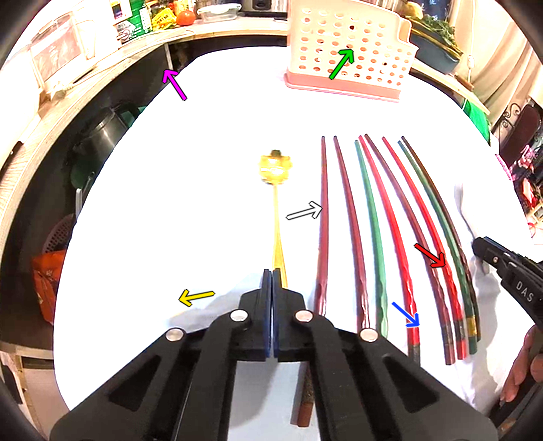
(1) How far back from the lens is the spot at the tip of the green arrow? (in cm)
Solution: 18.6 centimetres
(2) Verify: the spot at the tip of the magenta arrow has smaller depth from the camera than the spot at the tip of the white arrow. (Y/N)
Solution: N
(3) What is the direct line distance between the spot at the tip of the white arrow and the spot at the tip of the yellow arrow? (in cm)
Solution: 11.7 centimetres
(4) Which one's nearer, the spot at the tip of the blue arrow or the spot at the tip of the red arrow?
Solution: the spot at the tip of the blue arrow
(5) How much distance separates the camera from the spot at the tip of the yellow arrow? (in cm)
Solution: 11.9 centimetres
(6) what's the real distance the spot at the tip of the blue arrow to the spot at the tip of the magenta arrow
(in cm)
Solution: 73.2 centimetres
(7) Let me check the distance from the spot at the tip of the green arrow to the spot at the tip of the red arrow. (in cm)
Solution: 26.1 centimetres
